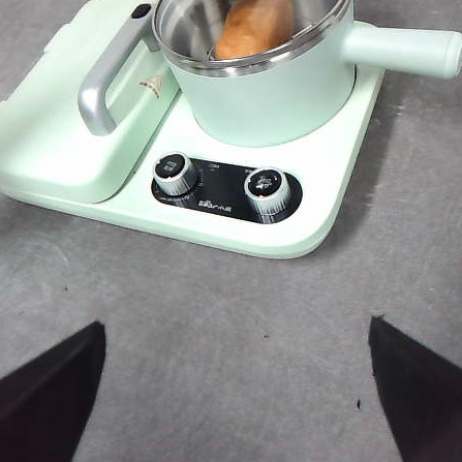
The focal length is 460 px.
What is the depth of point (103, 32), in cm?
49.5
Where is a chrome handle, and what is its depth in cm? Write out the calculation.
Pixel: (91, 100)
Edges: (87, 126), (151, 9)
Size in pixels = sqrt((151 - 87)**2 + (126 - 9)**2) = 133 px
Actual size ~ 12.2 cm
Depth = focal length * actual size / size in pixels = 460 * 12.2 / 133 = 42.2 cm
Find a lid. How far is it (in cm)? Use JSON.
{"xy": [36, 148], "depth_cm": 42.2}
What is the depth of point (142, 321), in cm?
39.9
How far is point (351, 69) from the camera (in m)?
0.39
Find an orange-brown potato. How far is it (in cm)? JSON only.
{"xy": [259, 24], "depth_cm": 35.8}
